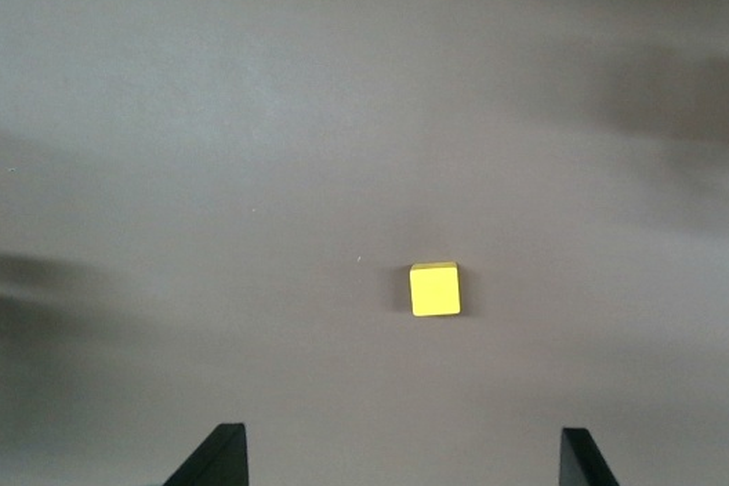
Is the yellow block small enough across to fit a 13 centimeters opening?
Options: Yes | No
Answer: Yes
